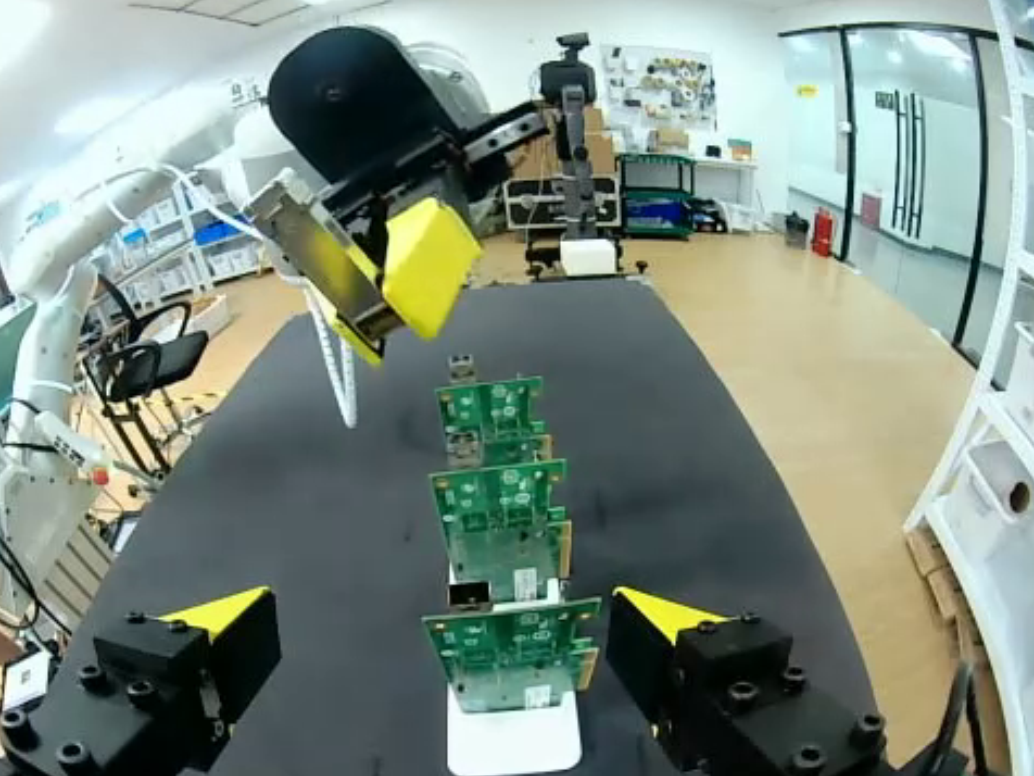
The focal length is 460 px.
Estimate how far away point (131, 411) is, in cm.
140.4
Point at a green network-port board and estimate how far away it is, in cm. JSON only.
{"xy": [505, 531], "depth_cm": 24.0}
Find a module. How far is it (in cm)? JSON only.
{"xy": [520, 657], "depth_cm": 17.7}
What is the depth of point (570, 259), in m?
2.259
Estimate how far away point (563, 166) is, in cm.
201.7
